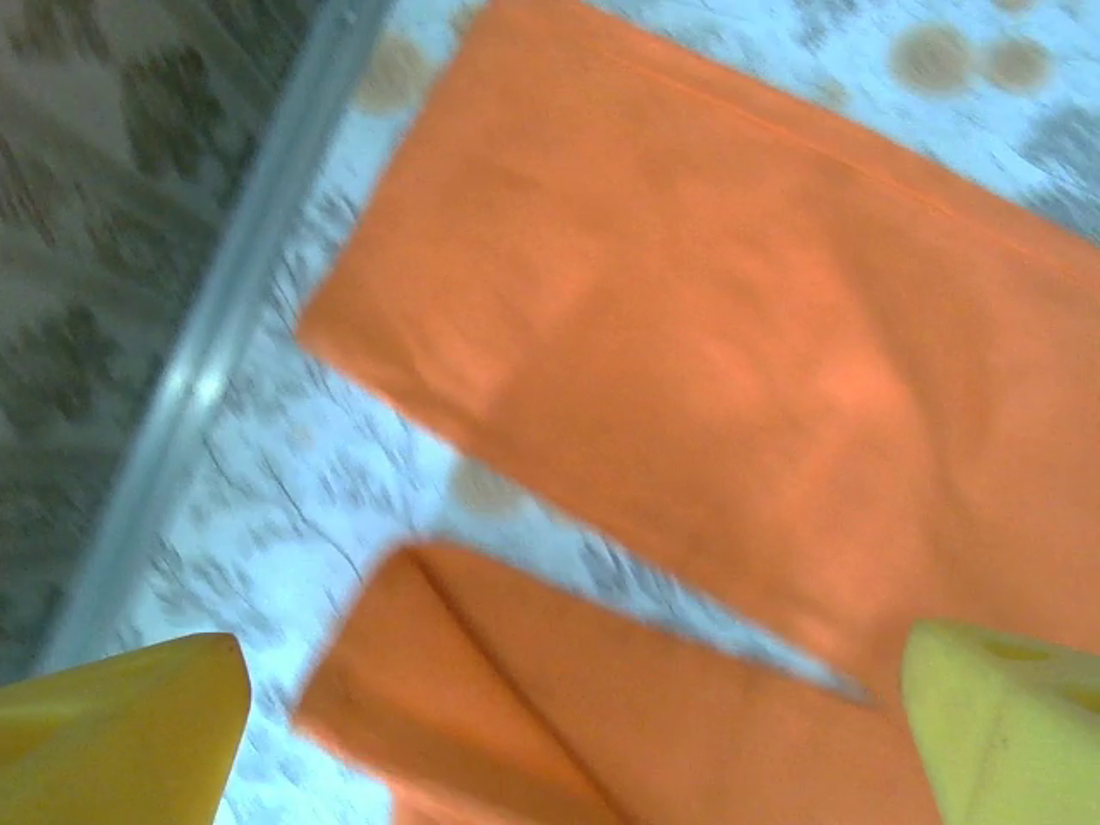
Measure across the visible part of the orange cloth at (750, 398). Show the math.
True size ≈ 23.5 cm
Endpoints: (655, 561), (898, 148)
Apparent size = √((898 − 655)² + (561 − 148)²) = 479 px
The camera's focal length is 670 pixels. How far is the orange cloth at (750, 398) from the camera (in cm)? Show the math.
Depth = focal length × true size ÷ apparent size = 670 × 23.5 ÷ 479 = 32.9 cm
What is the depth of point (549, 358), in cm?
32.7
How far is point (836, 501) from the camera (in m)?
0.31
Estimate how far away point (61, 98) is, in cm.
27.5
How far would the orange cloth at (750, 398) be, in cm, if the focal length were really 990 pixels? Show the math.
Depth = focal length × true size ÷ apparent size = 990 × 23.5 ÷ 479 = 48.6 cm
